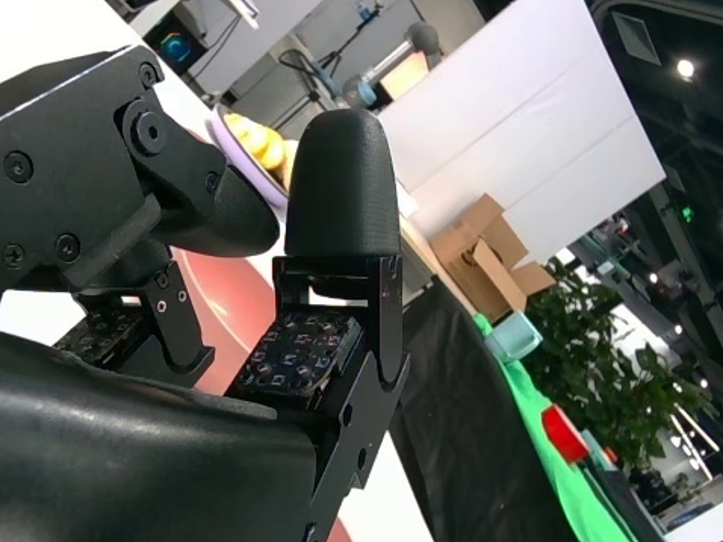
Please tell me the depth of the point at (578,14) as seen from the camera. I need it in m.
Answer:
Approximately 2.191 meters.
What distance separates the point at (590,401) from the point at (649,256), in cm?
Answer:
Approximately 139.5 centimeters.
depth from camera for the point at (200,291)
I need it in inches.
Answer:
Approximately 16.1 inches.
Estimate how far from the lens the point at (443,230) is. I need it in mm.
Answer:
Approximately 2484 millimeters.
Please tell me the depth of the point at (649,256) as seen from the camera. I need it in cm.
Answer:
Approximately 452.5 centimeters.
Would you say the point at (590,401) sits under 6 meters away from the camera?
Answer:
Yes.
